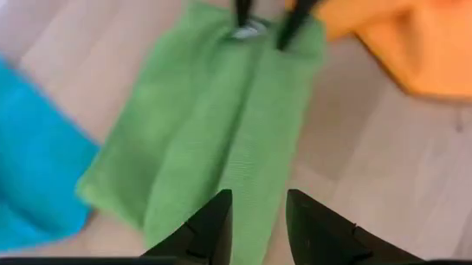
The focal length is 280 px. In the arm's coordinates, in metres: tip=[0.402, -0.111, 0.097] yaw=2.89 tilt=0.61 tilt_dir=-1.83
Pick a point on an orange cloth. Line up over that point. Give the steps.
Orange cloth: pixel (436, 40)
Going straight down, the gripper lands at: (245, 219)
Offset right in the picture ≈ 0.153 m
Offset up in the picture ≈ 0.139 m
Picture right, in the arm's axes = (cos(yaw), sin(yaw)) = (cos(2.89), sin(2.89)) = (-0.969, 0.249)
Picture up, in the arm's axes = (-sin(yaw), cos(yaw)) = (-0.249, -0.969)
Move = offset right × picture right + offset up × picture up = 0.153 × (-0.969, 0.249) + 0.139 × (-0.249, -0.969) = (-0.183, -0.097) m
Target = tip + move = (0.402, -0.111) + (-0.183, -0.097) = (0.219, -0.208) m
Distance to move = √((-0.183)² + (-0.097)²) = 0.207 m
Already lined up (within 0.02 m)? 0.207 ≥ 0.02, so no
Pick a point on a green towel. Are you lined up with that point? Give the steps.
Green towel: pixel (203, 137)
Going straight down, the gripper lands at: (245, 219)
Offset right in the picture ≈ -0.031 m
Offset up in the picture ≈ 0.061 m
Picture right, in the arm's axes = (cos(yaw), sin(yaw)) = (cos(2.89), sin(2.89)) = (-0.969, 0.249)
Picture up, in the arm's axes = (-sin(yaw), cos(yaw)) = (-0.249, -0.969)
Move = offset right × picture right + offset up × picture up = -0.031 × (-0.969, 0.249) + 0.061 × (-0.249, -0.969) = (0.015, -0.067) m
Target = tip + move = (0.402, -0.111) + (0.015, -0.067) = (0.417, -0.178) m
Distance to move = √(0.015² + (-0.067)²) = 0.069 m
Lined up (within 0.02 m)? 0.069 ≥ 0.02, so no
